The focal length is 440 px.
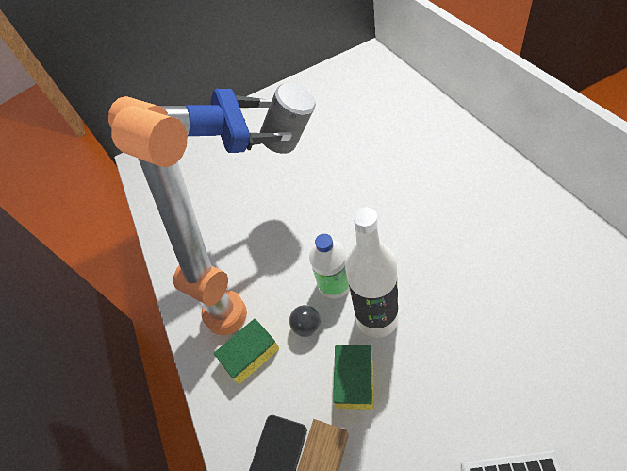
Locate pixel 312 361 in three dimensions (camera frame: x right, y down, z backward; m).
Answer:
(-0.002, 0.221, -0.776)

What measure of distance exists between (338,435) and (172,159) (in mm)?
468

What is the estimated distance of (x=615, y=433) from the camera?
0.642 metres

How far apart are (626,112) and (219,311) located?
6.722 feet

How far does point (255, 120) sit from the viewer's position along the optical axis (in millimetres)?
1193

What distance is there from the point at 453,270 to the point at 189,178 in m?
0.666

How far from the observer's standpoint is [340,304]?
83.1 cm

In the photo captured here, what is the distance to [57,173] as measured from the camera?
2396mm

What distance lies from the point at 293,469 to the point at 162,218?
0.427 metres

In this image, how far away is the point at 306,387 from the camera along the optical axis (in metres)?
0.750

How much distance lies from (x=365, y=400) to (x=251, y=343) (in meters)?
0.219

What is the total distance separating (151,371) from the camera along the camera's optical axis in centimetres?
161.7

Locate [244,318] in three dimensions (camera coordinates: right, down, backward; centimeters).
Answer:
(-13.2, 15.8, -83.7)

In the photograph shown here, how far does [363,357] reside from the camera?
72.5cm

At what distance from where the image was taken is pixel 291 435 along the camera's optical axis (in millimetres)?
702

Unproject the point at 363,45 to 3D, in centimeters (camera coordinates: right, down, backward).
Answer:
(14.8, -56.3, -131.0)

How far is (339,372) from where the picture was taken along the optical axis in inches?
28.24
